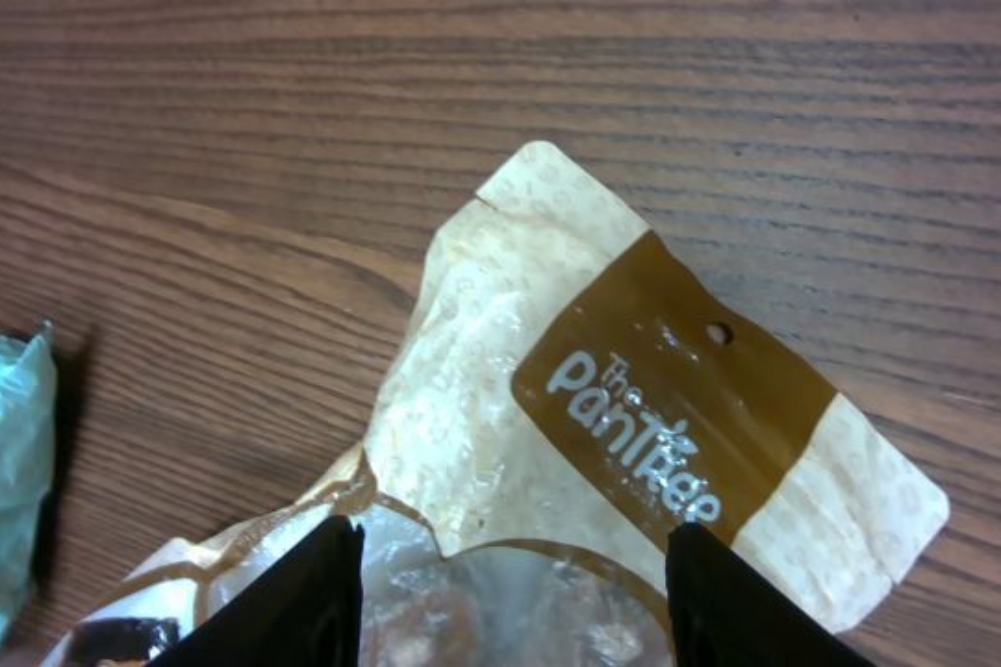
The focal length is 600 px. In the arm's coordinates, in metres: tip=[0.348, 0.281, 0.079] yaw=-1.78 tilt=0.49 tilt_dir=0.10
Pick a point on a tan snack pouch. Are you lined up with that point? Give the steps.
Tan snack pouch: at (683, 427)
Going straight down, the gripper lands at: (565, 480)
Error right in the picture ≈ 0.029 m
Error up in the picture ≈ 0.013 m
Picture right, in the arm's axes = (cos(yaw), sin(yaw)) = (cos(-1.78), sin(-1.78)) = (-0.208, -0.978)
Picture up, in the arm's axes = (-sin(yaw), cos(yaw)) = (0.978, -0.208)
Move = error right × picture right + error up × picture up = 0.029 × (-0.208, -0.978) + 0.013 × (0.978, -0.208) = (0.007, -0.031) m
Goal = tip + move = (0.348, 0.281) + (0.007, -0.031) = (0.355, 0.250) m
Length of the move = √(0.007² + (-0.031)²) = 0.032 m
Lined up (within 0.02 m)? 0.032 ≥ 0.02, so no
